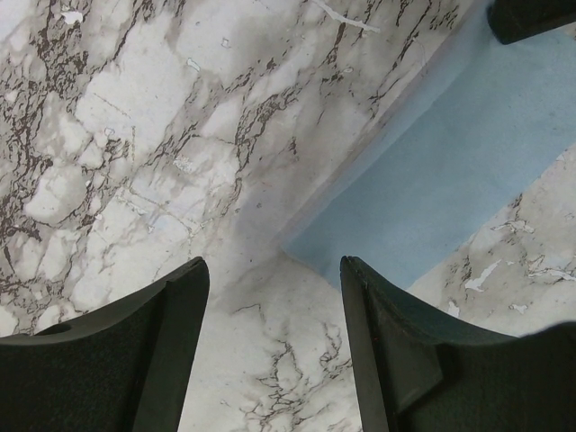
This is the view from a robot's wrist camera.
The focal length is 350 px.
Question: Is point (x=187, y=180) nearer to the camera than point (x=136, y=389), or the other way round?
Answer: point (x=136, y=389)

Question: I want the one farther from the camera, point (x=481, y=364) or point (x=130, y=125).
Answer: point (x=130, y=125)

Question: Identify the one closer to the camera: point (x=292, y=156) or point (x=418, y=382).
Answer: point (x=418, y=382)

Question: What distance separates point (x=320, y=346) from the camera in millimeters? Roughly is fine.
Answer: 190

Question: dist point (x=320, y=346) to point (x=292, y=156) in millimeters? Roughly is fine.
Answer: 103

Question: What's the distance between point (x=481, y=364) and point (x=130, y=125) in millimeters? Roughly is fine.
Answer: 169

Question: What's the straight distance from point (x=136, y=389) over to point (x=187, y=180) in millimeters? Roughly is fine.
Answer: 109

